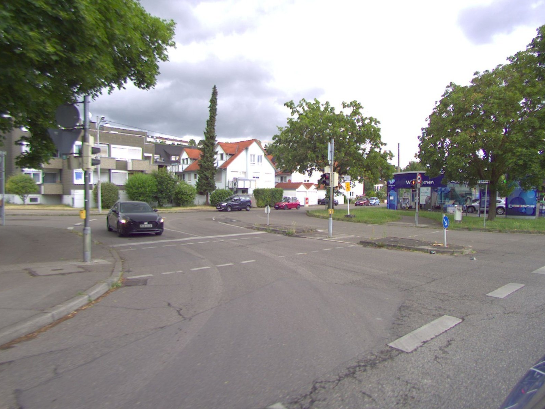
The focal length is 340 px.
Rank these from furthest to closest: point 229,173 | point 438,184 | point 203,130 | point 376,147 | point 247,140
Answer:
point 247,140 → point 229,173 → point 203,130 → point 438,184 → point 376,147

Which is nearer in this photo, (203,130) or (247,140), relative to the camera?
(203,130)

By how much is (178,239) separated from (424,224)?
1464 cm

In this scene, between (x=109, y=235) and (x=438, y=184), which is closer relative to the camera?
(x=109, y=235)

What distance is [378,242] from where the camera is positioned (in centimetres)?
1215

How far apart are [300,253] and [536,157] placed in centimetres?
1534

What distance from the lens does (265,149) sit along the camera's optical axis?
54.6 m

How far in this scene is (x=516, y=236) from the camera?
612 inches

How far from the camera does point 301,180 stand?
6663cm

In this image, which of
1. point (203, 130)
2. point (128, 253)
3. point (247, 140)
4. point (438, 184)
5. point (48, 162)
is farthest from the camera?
point (247, 140)

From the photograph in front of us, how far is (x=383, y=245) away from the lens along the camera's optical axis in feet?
39.5

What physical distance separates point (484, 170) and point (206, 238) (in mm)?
18918

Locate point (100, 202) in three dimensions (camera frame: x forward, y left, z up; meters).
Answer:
(30.17, 15.40, 0.17)

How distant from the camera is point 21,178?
3276cm

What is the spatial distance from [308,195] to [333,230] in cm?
4286

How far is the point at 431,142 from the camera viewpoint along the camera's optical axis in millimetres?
21663

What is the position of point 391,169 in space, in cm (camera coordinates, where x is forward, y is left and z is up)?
(3230, -1137, 324)

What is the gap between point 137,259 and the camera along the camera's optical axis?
28.9ft

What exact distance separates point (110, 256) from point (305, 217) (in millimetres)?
18187

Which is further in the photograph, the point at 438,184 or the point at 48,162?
the point at 438,184

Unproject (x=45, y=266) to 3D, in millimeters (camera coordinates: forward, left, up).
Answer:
(7208, 4857, -1281)

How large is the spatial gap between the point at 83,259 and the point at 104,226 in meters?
11.2

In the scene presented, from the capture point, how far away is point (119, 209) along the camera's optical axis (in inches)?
639
